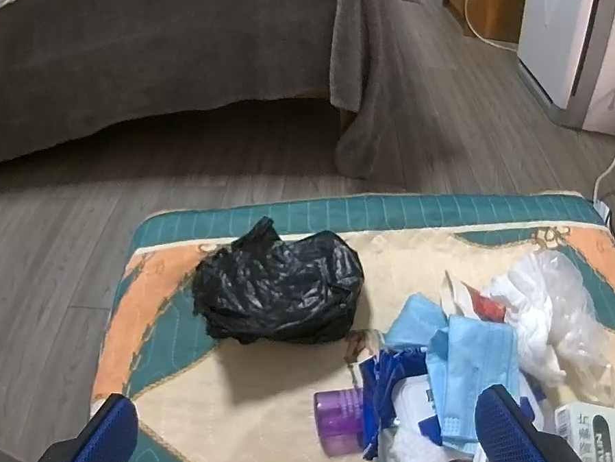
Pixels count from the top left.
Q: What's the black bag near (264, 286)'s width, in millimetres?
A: 136 mm
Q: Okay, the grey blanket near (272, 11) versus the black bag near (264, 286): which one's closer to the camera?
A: the black bag
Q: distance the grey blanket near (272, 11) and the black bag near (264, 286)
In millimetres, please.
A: 556 mm
